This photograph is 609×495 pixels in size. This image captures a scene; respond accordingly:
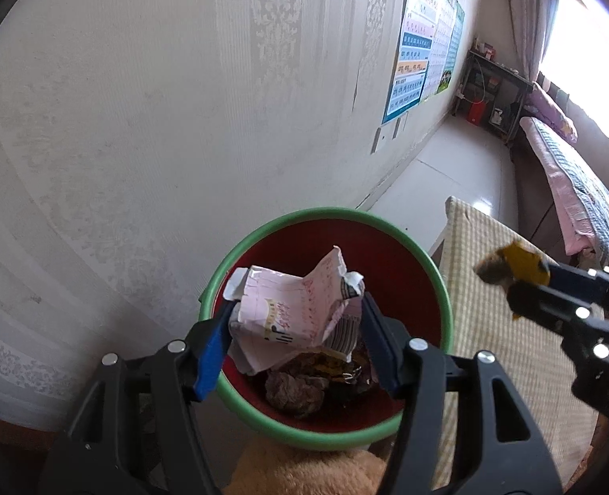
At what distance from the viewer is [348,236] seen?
29.3 cm

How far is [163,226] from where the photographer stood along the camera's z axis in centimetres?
25.3

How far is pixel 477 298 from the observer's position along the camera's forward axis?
0.248 m

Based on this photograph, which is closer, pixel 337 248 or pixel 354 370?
pixel 337 248

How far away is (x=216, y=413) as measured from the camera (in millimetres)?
511

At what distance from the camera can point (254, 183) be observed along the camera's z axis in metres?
0.346

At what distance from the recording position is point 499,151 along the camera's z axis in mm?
1503

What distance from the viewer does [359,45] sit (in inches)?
12.55

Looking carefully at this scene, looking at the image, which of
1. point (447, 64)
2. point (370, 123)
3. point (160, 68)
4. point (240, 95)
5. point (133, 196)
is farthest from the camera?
point (447, 64)

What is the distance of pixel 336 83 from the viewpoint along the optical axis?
346 mm

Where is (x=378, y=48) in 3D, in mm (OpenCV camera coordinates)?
(158, -411, 366)

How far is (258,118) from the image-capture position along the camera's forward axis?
0.897 feet

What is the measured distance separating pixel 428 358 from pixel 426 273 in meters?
0.195

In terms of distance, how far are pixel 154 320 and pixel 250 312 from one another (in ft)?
1.045

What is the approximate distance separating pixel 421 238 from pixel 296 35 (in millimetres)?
860

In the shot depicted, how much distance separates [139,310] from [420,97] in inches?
43.56

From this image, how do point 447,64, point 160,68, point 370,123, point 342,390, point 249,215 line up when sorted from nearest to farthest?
point 160,68 → point 342,390 → point 249,215 → point 370,123 → point 447,64

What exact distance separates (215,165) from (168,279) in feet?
0.564

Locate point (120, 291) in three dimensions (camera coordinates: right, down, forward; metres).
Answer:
(-0.229, 0.058, 0.238)

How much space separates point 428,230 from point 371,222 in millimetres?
788

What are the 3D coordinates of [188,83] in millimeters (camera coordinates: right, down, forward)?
(-109, -153, 172)

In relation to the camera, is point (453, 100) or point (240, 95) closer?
point (240, 95)

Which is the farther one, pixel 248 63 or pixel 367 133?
pixel 367 133
